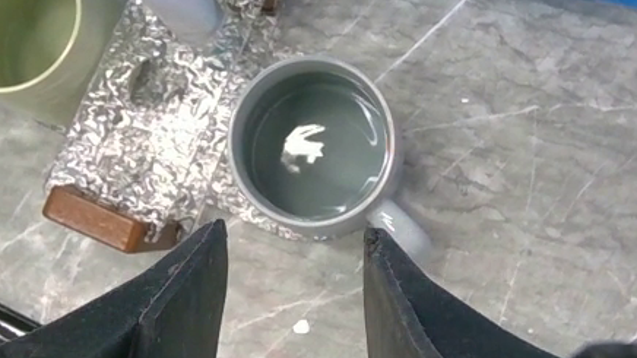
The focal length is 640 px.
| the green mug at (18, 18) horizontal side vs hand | left |
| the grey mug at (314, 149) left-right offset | right 5 mm |
